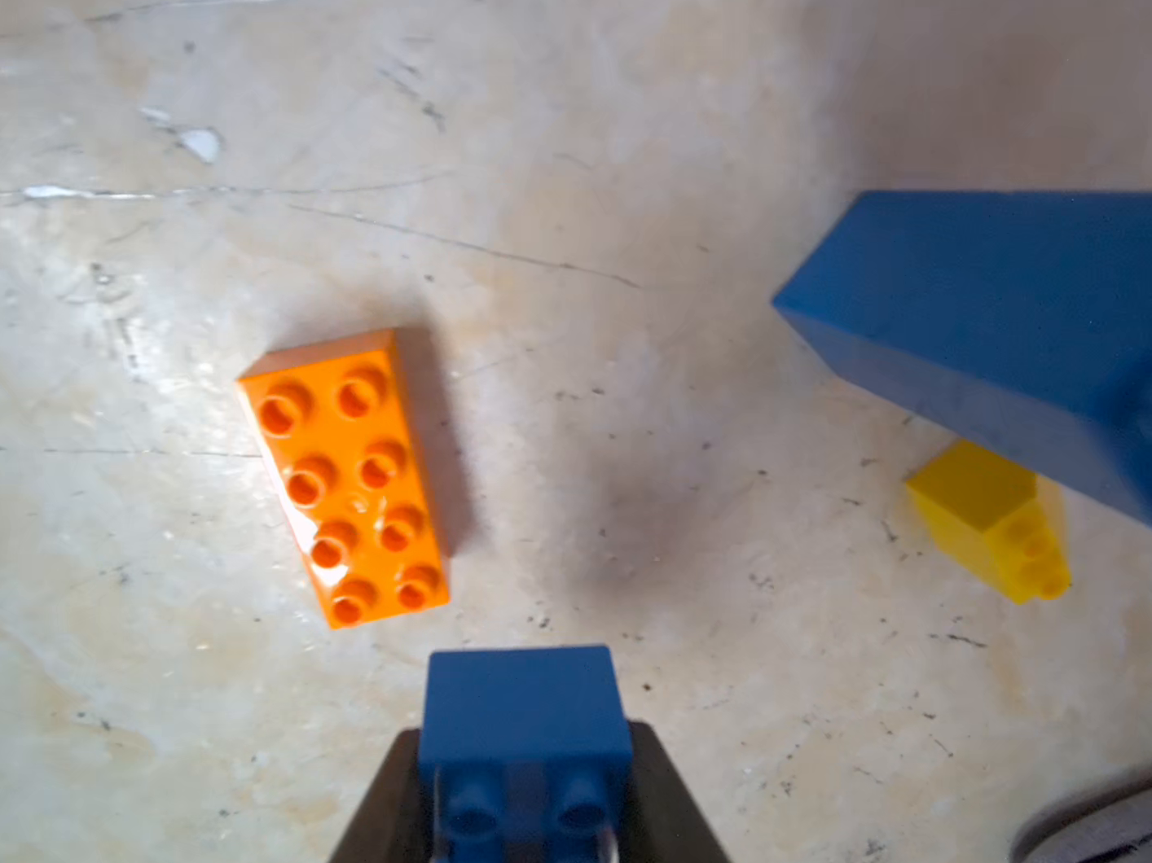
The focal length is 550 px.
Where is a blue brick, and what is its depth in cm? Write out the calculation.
Pixel: (526, 742)
Edges: (421, 775), (629, 767)
Size in pixels = √((629 - 421)² + (775 - 767)²) = 208 px
Actual size ≈ 3.1 cm
Distance from the camera = focal length × actual size / size in pixels = 550 × 3.1 / 208 = 8.2 cm
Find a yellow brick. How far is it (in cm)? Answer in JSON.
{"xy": [988, 508], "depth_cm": 14.7}
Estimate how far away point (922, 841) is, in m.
0.25
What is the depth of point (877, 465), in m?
0.17
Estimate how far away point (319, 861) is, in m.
0.20
